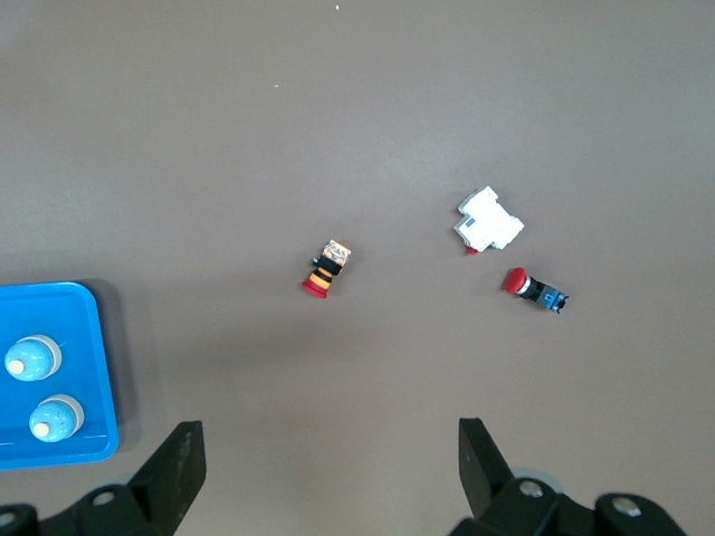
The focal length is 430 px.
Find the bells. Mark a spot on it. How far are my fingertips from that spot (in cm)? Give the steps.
Where the fingertips would meet: at (331, 427), depth ≈ 16.4 cm
Bells: at (28, 359), depth ≈ 58.3 cm
Forward = object depth - fingertip depth = 58.3 - 16.4 = 41.9 cm
Right of the fingertips ≈ -44.1 cm
Down from the fingertips ≈ 6.2 cm
Straight-line distance = √(forward² + right² + down²) = √(41.9² + (-44.1)² + 6.2²) = 61.1 cm
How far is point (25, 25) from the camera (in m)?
0.56
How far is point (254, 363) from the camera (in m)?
0.63
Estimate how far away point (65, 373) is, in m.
0.62
